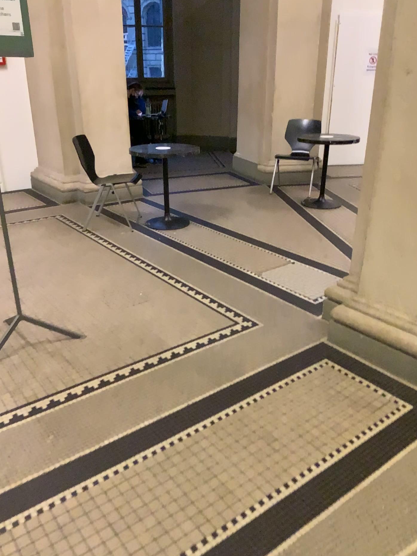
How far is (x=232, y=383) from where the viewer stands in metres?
2.25

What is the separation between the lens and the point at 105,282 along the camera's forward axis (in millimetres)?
3325

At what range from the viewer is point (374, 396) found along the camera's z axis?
2132mm

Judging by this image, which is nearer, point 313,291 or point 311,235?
point 313,291

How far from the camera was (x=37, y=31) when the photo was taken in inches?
178

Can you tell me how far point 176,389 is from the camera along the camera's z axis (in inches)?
86.9

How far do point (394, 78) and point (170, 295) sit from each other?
5.92ft

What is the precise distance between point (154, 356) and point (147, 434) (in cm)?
60

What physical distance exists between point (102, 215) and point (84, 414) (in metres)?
3.07

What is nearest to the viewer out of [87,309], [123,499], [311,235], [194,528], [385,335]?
[194,528]

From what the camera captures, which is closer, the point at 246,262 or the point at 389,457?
the point at 389,457

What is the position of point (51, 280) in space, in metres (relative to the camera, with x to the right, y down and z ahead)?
(-1.11, 0.01, 3.36)

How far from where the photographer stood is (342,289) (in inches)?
102

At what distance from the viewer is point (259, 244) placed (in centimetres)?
400

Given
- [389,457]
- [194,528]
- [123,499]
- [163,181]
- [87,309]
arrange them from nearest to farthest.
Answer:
[194,528] → [123,499] → [389,457] → [87,309] → [163,181]

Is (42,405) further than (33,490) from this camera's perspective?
Yes

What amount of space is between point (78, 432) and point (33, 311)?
1179mm

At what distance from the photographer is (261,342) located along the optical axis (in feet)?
8.48

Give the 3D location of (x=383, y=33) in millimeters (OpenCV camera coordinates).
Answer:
(760, -1065, 2051)

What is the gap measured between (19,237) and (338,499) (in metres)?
3.51

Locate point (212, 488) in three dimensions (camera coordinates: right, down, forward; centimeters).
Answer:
(1, 74, 168)

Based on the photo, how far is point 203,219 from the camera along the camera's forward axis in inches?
185

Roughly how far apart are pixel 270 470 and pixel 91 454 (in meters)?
0.68
